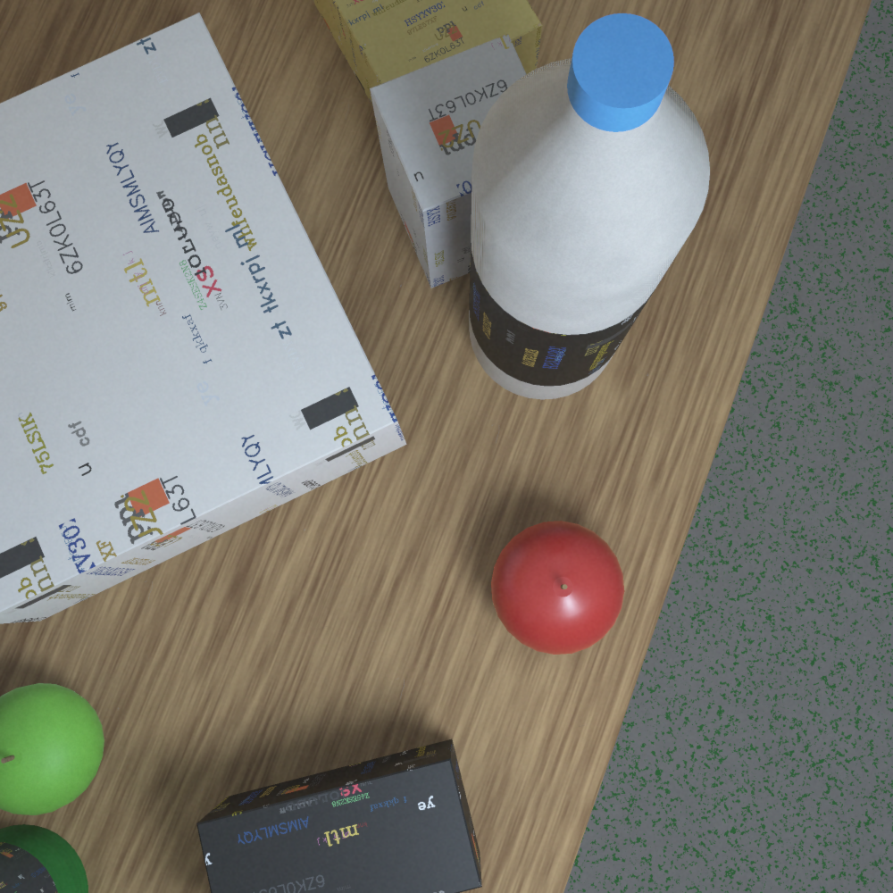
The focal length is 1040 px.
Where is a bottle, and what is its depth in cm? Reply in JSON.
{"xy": [580, 206], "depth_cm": 35.1}
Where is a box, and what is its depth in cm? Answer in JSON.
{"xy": [349, 830], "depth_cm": 50.9}
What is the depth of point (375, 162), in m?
0.631
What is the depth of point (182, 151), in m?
0.544
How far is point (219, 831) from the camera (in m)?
0.510
